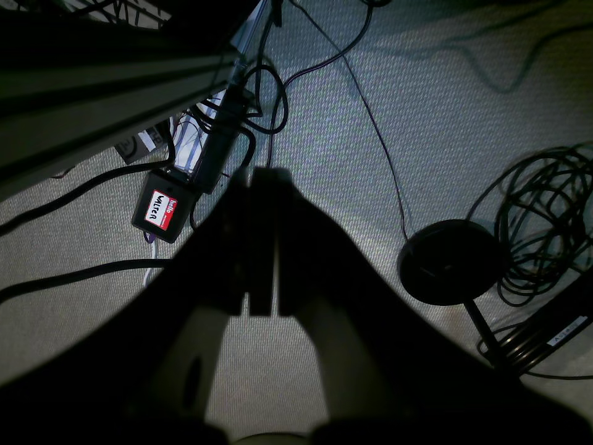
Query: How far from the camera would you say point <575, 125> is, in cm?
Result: 61.0 centimeters from the camera.
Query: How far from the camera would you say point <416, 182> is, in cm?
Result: 66.4 centimeters from the camera.
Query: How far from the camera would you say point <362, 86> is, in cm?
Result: 57.9 centimeters from the camera.
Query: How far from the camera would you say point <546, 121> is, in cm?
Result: 60.8 centimeters from the camera.
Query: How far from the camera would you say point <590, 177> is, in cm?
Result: 64.9 centimeters from the camera.
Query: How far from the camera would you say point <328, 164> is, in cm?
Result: 65.0 centimeters from the camera.
